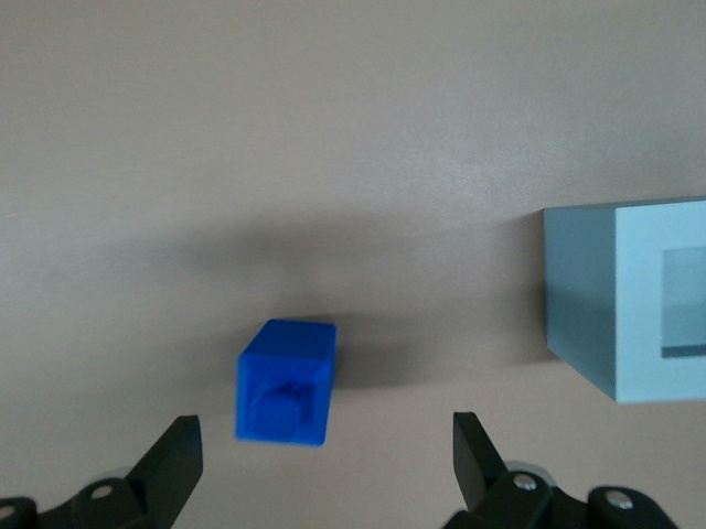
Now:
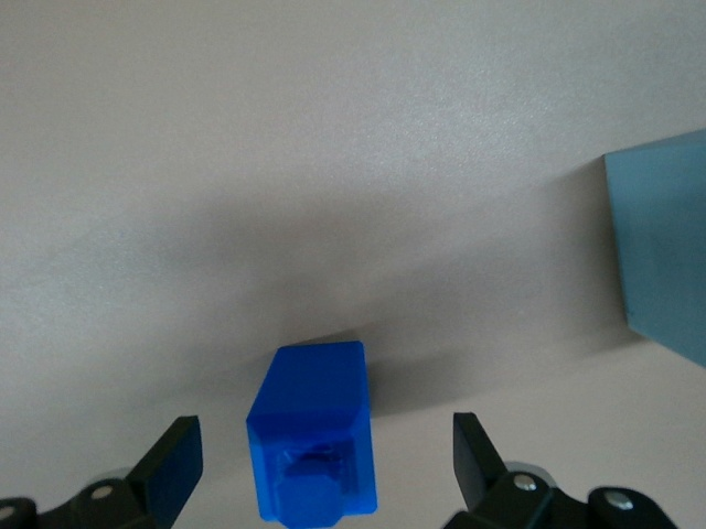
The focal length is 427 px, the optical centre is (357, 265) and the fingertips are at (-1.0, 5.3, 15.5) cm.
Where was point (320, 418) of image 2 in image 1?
[294, 364]
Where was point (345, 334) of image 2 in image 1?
[323, 317]
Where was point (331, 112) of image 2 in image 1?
[340, 143]
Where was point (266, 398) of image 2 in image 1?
[255, 345]
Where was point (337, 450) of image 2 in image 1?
[302, 388]
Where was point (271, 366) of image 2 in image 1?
[261, 329]
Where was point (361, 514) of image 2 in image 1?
[310, 444]
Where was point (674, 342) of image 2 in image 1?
[580, 365]
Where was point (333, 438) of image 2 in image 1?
[301, 379]
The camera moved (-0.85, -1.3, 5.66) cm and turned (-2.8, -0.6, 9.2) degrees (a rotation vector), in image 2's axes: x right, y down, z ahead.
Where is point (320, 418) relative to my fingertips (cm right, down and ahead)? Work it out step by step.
In image 1: (294, 364)
Lens distortion: small
Without the rotation = (294, 364) rotated by (2.8, 0.6, -9.2) degrees = (314, 351)
Disparity in y = 351 - 418 = -67 px
Pixels from centre = 351 - 265 = 86 px
Depth = (focal length · move down - pixels from centre · move ahead) / disparity = (427 · (-1.3) - 86 · 5.66) / (-67) = (-555.1 - 486.76) / (-67) = -1041.86 / (-67) = 15.6 cm
Right of the camera = (x - centre x) · depth / focal length = (320 - 357) · 15.6 / 427 = -1.4 cm
Down from the camera = (y - centre y) · depth / focal length = (418 - 265) · 15.6 / 427 = 5.6 cm
From the fingertips = (right, down, depth) - fingertips = (-1.4, 5.6, 15.6) - (-1.0, 5.3, 15.5) = (-0.4, 0.3, 0.1) cm
Would the fingertips close on that exact spot? yes
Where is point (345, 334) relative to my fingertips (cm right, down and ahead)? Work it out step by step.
In image 1: (323, 317)
Lens distortion: small
Without the rotation = (323, 317) rotated by (2.8, 0.6, -9.2) degrees = (335, 300)
Disparity in y = 300 - 334 = -34 px
Pixels from centre = 300 - 265 = 35 px
Depth = (focal length · move down - pixels from centre · move ahead) / disparity = (427 · (-1.3) - 35 · 5.66) / (-34) = (-555.1 - 198.1) / (-34) = -753.2 / (-34) = 22.2 cm
Right of the camera = (x - centre x) · depth / focal length = (345 - 357) · 22.2 / 427 = -0.6 cm
Down from the camera = (y - centre y) · depth / focal length = (334 - 265) · 22.2 / 427 = 3.6 cm
From the fingertips = (right, down, depth) - fingertips = (-0.6, 3.6, 22.2) - (-1.0, 5.3, 15.5) = (0.4, -1.7, 6.7) cm
Would the fingertips close on that exact spot? no
